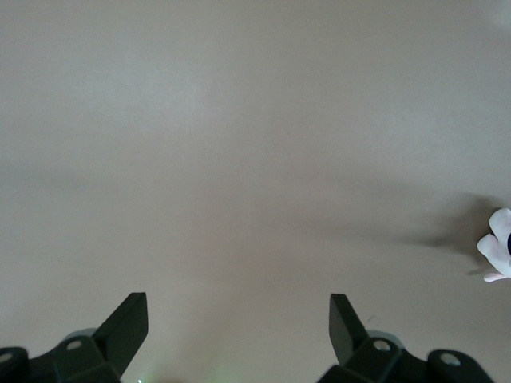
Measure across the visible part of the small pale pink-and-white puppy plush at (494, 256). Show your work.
Real size ~ 12.4 cm
Edges: (494, 214), (494, 280)
Size in pixels = 280 - 214 = 66 px
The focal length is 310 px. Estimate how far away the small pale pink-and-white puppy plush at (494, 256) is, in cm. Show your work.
Depth = focal length * real size / size in pixels = 310 * 12.4 / 66 = 58.2 cm
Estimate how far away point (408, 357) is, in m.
0.107
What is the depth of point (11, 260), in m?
0.630
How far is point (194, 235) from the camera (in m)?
0.609
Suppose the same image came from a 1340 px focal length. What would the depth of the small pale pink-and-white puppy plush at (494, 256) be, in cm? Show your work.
Depth = focal length * real size / size in pixels = 1340 * 12.4 / 66 = 251.8 cm
